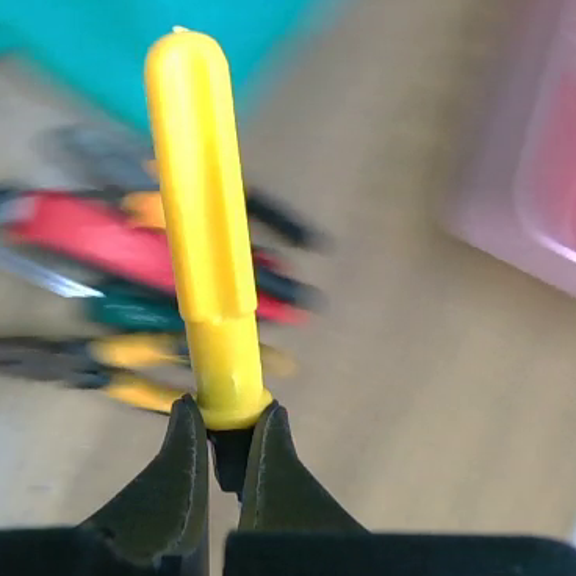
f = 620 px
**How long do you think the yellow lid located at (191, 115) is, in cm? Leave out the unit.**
7.7

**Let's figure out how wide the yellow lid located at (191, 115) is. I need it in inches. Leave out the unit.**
0.6

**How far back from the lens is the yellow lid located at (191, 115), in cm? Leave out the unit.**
11.3

